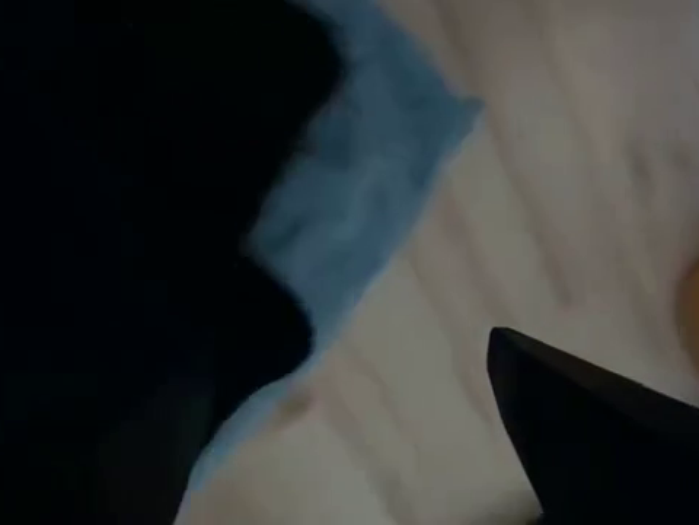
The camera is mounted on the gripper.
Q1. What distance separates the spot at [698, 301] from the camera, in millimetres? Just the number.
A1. 212

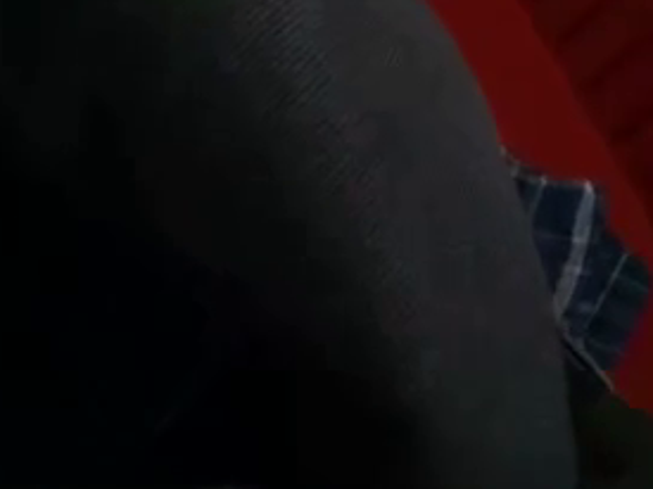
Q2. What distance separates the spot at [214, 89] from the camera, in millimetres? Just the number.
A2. 65

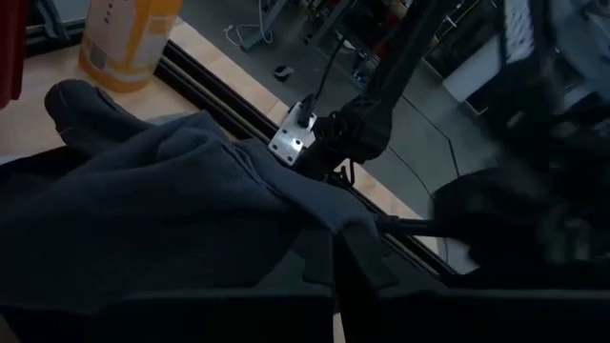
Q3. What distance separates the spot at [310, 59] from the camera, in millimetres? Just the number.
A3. 3218

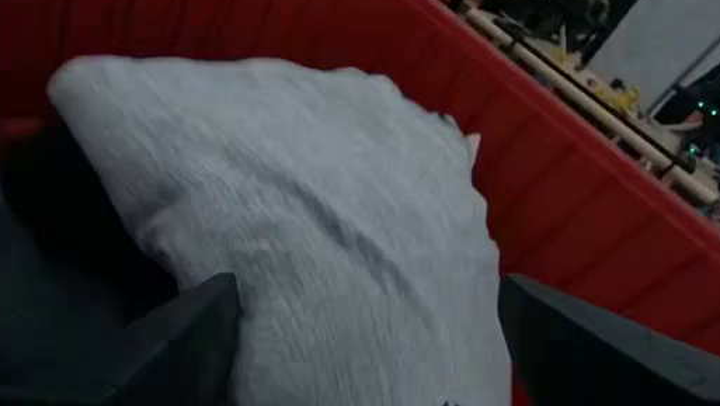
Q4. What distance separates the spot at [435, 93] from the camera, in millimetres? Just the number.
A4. 300

